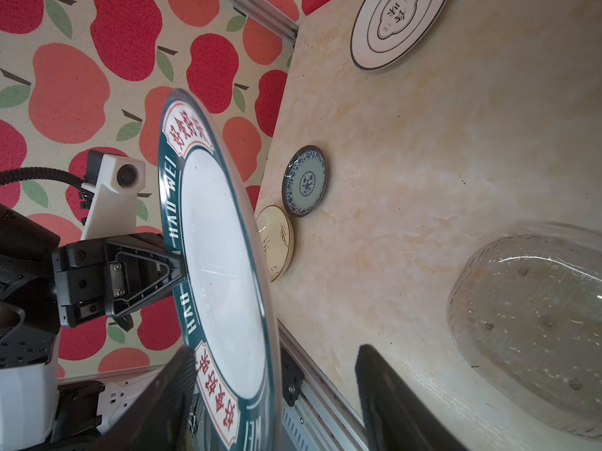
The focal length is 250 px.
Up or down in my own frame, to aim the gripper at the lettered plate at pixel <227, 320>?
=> down
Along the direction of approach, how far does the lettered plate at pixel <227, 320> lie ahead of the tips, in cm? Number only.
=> 4.1
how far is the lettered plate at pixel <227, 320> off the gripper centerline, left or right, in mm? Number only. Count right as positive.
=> -25
